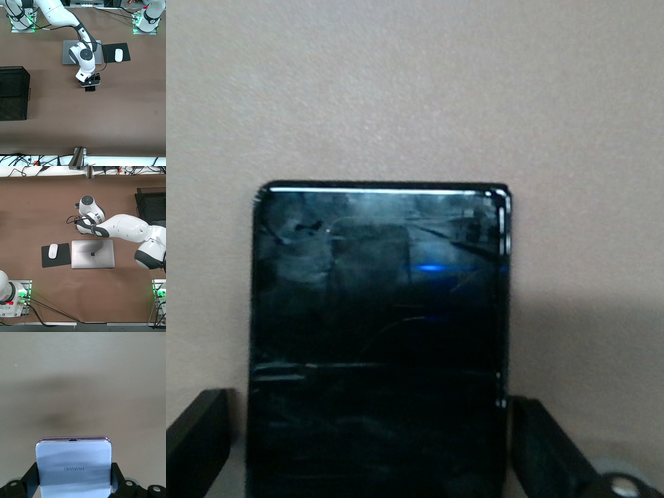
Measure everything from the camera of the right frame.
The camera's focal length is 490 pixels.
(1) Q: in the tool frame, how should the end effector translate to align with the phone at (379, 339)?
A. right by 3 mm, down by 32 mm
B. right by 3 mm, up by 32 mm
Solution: B
